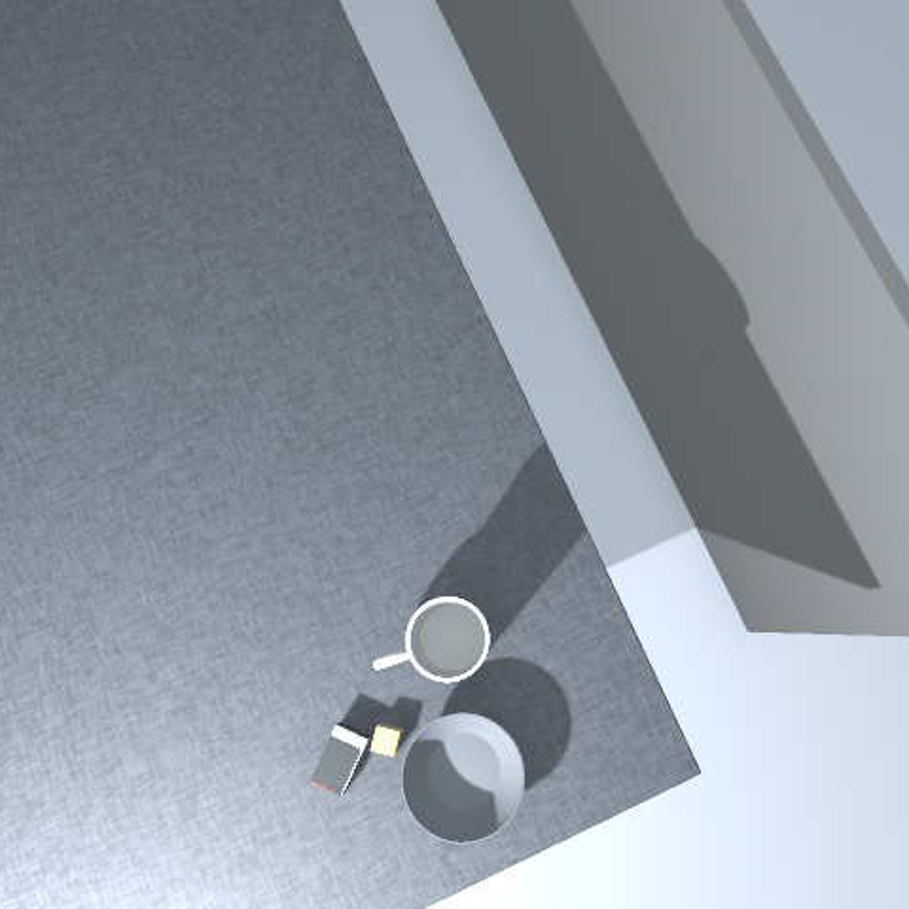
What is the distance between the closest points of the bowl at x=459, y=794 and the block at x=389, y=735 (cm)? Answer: 1.5
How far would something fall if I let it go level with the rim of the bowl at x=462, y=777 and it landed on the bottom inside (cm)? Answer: 3.7
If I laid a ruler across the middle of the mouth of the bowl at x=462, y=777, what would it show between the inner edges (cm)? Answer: 10.9
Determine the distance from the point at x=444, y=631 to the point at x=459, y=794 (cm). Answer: 15.0
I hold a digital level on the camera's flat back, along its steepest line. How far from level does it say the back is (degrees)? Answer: 12
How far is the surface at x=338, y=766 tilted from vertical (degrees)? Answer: 90
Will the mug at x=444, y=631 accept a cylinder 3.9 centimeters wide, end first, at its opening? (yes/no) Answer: Yes.
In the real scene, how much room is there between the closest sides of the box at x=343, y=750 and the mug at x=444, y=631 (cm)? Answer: 6.7
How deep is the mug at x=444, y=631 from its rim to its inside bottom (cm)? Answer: 9.4
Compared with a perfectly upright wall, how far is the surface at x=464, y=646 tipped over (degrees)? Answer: 90
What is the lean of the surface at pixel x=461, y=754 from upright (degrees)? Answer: 90
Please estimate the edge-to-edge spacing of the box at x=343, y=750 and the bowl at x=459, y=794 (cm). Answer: 4.0
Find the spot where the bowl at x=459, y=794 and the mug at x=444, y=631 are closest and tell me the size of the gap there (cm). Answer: 3.2
